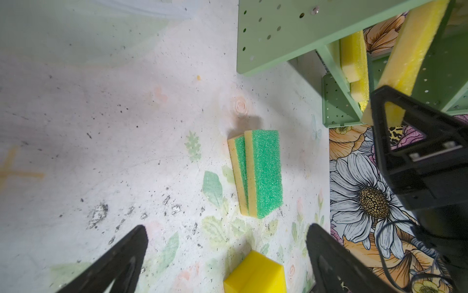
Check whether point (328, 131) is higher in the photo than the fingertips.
Yes.
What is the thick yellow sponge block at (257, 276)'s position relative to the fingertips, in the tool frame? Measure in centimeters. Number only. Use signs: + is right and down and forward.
(+4.1, +16.9, +6.3)
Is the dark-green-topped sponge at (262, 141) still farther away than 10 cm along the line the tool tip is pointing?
Yes.
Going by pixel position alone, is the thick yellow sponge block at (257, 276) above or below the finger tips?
Below.
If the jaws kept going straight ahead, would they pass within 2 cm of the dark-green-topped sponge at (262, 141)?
No.
